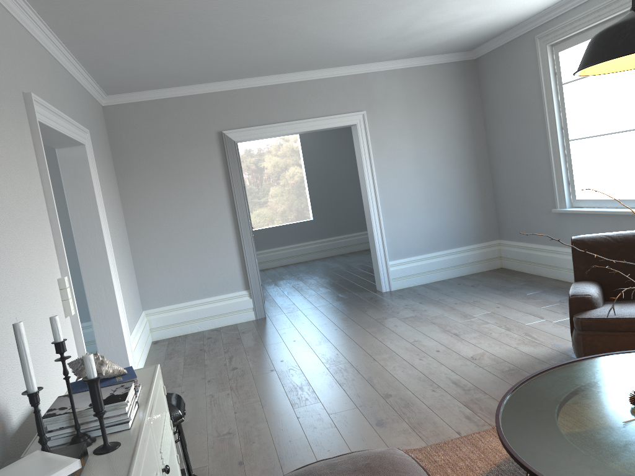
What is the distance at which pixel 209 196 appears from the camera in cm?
626

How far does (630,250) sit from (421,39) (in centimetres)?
317

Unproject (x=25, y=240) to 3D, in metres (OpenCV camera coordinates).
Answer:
(-1.39, 0.03, 2.61)

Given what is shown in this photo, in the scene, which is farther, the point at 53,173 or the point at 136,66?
the point at 53,173

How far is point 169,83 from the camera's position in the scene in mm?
5835

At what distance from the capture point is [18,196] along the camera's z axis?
2628 mm

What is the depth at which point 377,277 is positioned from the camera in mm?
6833

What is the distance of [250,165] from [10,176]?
10.2 meters

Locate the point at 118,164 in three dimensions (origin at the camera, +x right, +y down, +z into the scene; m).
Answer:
(-2.18, -0.77, 6.04)

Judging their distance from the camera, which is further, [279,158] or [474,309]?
[279,158]

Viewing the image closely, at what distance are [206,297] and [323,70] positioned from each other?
2954 mm

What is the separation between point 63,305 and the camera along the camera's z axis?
3036 mm

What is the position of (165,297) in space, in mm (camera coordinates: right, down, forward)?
(-1716, 711, 6225)

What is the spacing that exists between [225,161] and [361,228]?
16.5ft

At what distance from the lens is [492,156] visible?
22.6 feet

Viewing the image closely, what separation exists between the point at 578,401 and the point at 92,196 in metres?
3.89

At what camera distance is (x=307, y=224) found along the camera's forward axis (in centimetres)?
1063

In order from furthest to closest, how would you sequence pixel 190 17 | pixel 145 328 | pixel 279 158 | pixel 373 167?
1. pixel 279 158
2. pixel 373 167
3. pixel 145 328
4. pixel 190 17

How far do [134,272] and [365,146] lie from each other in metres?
3.04

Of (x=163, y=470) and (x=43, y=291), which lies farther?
(x=43, y=291)

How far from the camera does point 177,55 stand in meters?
4.78

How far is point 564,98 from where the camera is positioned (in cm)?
546

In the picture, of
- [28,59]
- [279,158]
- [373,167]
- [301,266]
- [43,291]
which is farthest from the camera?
[279,158]
